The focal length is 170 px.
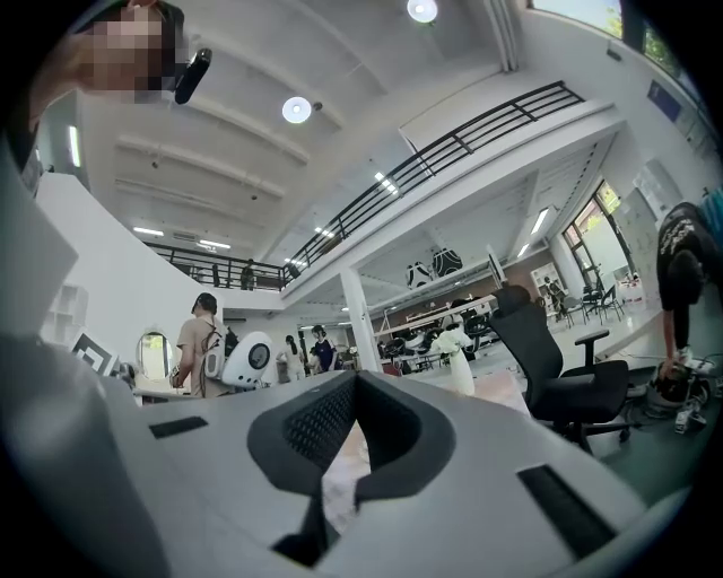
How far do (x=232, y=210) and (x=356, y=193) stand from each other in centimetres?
453.7

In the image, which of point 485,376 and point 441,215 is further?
point 441,215

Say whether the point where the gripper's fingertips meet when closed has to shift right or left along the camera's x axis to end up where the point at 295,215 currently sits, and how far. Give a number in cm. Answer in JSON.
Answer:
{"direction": "left", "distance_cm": 186.3}

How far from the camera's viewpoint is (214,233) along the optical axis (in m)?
5.673

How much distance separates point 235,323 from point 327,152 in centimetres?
518.7

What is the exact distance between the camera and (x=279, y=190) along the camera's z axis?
16.283 ft

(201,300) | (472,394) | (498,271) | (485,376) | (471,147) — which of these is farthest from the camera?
(471,147)

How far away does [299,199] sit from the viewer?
4493 millimetres

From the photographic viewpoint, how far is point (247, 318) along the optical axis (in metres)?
4.242

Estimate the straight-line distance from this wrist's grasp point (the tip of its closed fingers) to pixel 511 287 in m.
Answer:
1.298

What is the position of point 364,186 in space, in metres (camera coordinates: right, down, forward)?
(0.158, -3.448, 5.339)

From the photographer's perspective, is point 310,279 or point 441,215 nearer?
point 441,215

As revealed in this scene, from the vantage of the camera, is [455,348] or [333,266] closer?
[455,348]

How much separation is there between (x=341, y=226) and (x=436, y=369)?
10.263ft

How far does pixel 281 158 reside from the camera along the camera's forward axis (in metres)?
4.069

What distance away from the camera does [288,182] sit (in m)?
4.888

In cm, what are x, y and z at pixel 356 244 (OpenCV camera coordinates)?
(-5.5, -71.4, 276.3)

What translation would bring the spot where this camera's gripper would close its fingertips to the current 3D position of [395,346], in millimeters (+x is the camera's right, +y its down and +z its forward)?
(531, 794, 2264)

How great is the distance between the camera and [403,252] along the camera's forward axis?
3.334m

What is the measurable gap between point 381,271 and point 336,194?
3.454 m

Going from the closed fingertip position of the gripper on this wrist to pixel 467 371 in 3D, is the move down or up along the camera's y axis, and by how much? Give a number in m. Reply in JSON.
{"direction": "down", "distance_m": 0.271}

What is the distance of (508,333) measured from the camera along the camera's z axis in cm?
76.2

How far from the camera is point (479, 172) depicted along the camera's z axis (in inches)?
62.71

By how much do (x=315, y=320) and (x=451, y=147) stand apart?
5.851m

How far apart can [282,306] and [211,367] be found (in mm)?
3579

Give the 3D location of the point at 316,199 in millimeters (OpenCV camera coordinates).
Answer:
(-1151, -2381, 4225)

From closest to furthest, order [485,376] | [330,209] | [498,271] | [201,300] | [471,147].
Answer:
[485,376] < [201,300] < [498,271] < [471,147] < [330,209]
